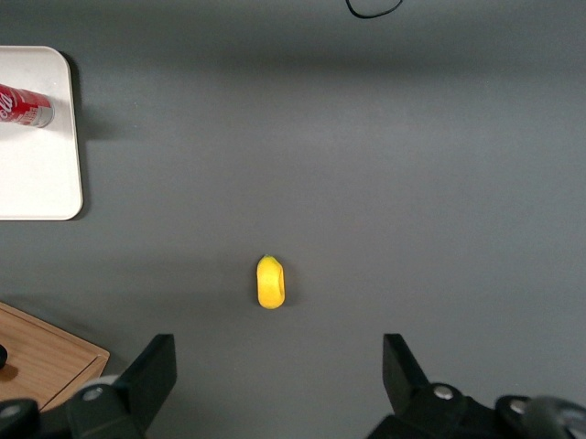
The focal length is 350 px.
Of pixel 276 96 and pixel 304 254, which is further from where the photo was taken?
pixel 304 254

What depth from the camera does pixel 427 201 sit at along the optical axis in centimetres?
58.5

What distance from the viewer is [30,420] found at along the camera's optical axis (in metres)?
0.09

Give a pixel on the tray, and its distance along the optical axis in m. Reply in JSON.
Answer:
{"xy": [36, 173], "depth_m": 0.567}

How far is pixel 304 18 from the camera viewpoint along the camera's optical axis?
0.54m

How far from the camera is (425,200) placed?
585mm

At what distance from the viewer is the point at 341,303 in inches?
24.07

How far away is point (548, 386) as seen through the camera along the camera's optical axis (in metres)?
0.65

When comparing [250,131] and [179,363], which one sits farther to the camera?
[179,363]

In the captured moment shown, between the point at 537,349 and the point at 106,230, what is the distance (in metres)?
0.79

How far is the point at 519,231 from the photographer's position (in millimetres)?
597

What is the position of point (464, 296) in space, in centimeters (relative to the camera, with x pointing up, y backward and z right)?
(-13.5, -61.4, 29.3)

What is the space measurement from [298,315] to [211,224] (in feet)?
0.71

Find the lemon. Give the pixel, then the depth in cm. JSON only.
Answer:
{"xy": [271, 281], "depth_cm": 55.0}

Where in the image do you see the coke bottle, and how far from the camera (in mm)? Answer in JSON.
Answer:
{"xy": [26, 104], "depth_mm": 494}

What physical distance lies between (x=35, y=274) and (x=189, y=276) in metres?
0.26

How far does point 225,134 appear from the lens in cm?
56.2

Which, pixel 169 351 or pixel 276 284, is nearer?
pixel 169 351

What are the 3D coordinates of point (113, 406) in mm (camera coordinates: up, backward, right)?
(-49, -91, -48)

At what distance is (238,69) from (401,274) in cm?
43.0
